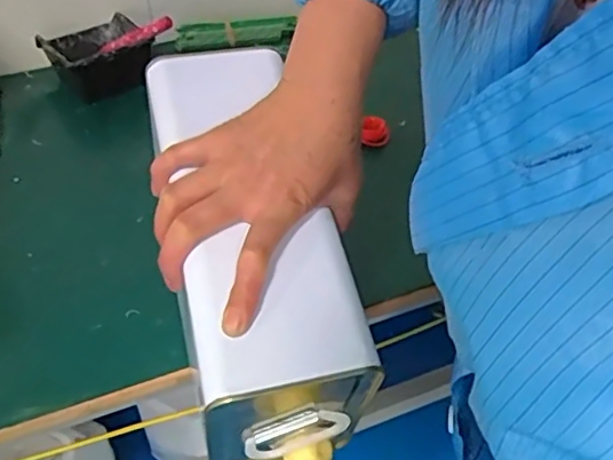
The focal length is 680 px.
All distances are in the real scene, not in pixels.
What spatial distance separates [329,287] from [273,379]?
6.6 centimetres

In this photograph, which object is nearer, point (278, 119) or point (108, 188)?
point (278, 119)

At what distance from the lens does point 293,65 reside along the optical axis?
422mm

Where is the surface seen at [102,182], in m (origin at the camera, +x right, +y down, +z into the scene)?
(-0.222, -0.052, 0.734)

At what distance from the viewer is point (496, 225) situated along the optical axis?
19.7 centimetres

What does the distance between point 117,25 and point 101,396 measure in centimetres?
60.8

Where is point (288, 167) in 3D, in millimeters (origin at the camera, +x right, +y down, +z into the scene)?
(-11, -37, 407)

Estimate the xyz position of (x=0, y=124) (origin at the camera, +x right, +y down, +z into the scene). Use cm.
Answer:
(-37.2, -12.9, 81.9)

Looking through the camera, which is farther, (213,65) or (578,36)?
(213,65)

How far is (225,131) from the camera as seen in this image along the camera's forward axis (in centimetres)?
42.4

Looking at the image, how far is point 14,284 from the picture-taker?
24.56 inches

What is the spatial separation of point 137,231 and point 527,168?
0.540 meters

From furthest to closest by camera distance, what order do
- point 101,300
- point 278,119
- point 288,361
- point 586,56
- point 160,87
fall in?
point 101,300 > point 160,87 > point 278,119 > point 288,361 > point 586,56

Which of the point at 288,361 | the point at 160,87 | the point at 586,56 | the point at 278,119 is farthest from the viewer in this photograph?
the point at 160,87

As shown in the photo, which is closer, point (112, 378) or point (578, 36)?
point (578, 36)

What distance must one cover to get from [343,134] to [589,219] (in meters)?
0.249

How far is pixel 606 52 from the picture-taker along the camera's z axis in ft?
0.496

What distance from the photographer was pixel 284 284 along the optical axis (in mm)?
399

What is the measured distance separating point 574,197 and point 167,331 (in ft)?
1.442

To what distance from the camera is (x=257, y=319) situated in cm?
38.7

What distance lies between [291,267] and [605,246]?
0.812ft

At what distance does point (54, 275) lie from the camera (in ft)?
2.066

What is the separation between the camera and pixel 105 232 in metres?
0.671
